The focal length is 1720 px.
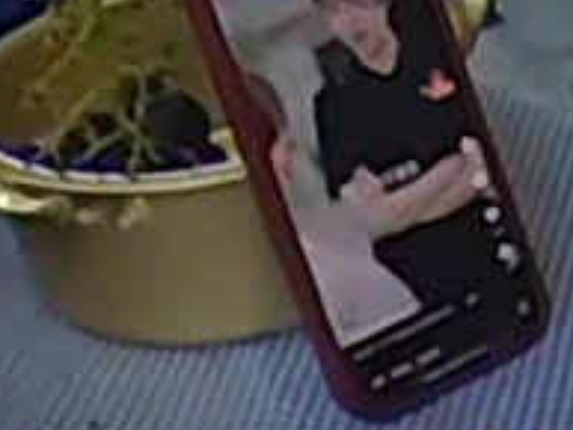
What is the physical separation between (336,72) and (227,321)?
0.095 meters

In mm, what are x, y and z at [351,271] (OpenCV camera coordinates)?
(19, 17, 506)

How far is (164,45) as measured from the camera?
54.9cm

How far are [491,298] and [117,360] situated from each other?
0.124 meters

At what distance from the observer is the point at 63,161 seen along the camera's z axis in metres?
0.550

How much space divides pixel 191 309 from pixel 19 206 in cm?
6.4

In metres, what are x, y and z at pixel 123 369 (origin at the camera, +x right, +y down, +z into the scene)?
(-0.052, 0.050, 0.558)

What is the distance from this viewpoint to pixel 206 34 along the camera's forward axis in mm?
502

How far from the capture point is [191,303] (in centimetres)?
54.8

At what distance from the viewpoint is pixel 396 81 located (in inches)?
20.27

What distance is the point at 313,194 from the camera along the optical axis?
1.645 ft

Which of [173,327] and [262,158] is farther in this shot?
[173,327]

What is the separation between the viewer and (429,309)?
51.6cm

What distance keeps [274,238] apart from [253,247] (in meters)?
0.017

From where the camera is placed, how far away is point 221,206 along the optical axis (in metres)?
0.517

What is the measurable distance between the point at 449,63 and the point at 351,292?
77 mm

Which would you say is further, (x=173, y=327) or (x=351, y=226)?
(x=173, y=327)

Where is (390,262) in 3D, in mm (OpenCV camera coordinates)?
(31, 14, 512)

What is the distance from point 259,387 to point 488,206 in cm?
9.1

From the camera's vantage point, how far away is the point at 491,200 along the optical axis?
1.728 ft
